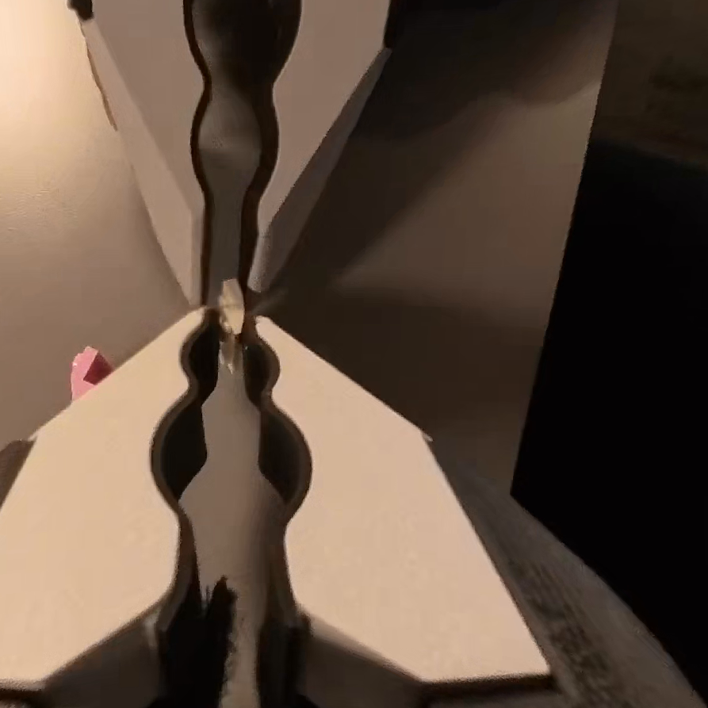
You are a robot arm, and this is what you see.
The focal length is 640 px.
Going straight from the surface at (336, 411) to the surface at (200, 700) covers 8 centimetres.
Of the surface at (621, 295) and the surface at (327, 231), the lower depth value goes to the surface at (327, 231).
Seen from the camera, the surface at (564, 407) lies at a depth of 30 centimetres.
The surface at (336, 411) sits 10 centimetres from the camera.
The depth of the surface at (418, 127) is 20 centimetres.
